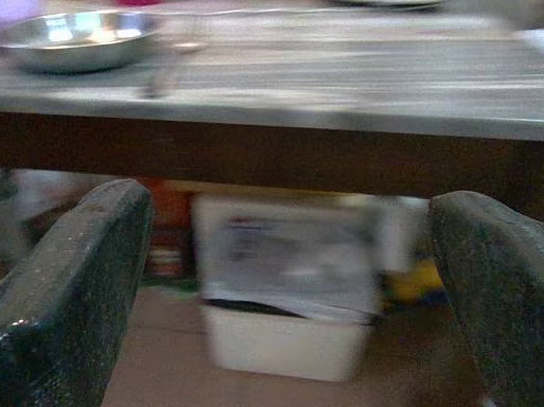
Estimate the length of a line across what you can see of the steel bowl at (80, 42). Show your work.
Real size ≈ 12.6 cm
Endpoints: (5, 49), (153, 36)
Apparent size = √((153 − 5)² + (49 − 36)²) = 149 px
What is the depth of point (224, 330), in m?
0.847
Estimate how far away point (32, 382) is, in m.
0.057
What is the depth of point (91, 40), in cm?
45.9
